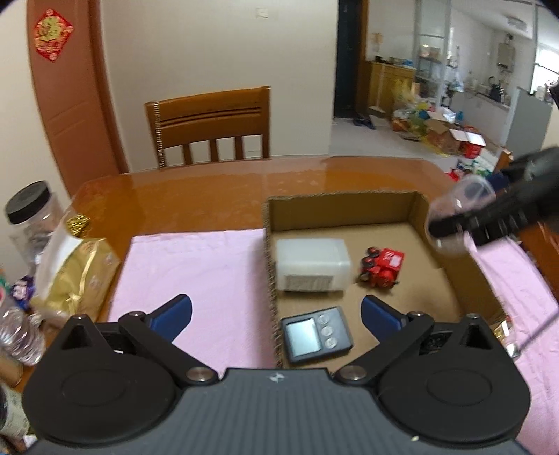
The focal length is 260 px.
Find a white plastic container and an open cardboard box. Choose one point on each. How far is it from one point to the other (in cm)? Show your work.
White plastic container: pixel (313, 264), depth ≈ 27.7 cm
Open cardboard box: pixel (451, 273), depth ≈ 29.6 cm
Gap in the image plane ≈ 20.0 cm
Depth gap = 29.6 − 27.7 = 1.9 cm
Total distance = √(gap in the image plane² + depth gap²) = √(20.0² + 1.9²) = 20.1 cm
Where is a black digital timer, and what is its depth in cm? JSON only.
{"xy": [316, 336], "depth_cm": 24.9}
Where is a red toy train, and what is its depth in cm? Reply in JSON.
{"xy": [383, 268], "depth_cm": 29.3}
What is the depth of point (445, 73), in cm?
265.8
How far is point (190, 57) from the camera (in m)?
1.49
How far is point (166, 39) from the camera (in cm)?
135.3
